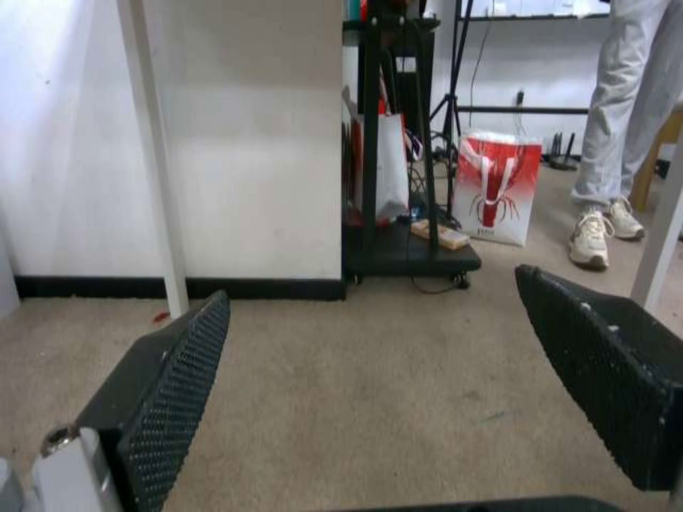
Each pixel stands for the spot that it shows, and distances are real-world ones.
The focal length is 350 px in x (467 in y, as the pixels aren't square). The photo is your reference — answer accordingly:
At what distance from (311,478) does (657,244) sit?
925 mm

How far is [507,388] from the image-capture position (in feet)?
2.315

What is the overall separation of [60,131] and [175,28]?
362mm

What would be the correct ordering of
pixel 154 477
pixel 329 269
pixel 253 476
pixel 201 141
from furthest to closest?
pixel 329 269, pixel 201 141, pixel 253 476, pixel 154 477

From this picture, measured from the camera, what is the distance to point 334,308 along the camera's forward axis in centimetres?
94.6

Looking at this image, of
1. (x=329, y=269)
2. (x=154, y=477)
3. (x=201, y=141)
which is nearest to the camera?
(x=154, y=477)

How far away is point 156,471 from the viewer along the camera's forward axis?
7.2 centimetres

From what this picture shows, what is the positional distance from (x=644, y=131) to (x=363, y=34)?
124.4 cm

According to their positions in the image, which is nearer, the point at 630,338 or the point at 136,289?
the point at 630,338

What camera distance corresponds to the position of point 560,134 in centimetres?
275.8

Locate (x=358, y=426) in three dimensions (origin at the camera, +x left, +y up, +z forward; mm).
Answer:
(-32, -218, 623)

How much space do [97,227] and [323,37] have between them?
704mm

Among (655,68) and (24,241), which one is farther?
(655,68)

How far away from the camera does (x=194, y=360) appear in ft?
0.292

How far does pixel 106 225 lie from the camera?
916mm

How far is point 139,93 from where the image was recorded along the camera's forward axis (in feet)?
2.365

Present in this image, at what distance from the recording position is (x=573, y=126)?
2749 mm

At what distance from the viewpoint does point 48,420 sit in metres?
0.625

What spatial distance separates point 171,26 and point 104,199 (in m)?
0.381

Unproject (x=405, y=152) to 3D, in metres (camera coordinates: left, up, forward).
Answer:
(-0.207, 0.272, 1.118)

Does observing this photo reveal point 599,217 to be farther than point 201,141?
Yes

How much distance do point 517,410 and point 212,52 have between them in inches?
34.34

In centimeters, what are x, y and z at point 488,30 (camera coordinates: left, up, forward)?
(-113.0, 135.4, 262.8)
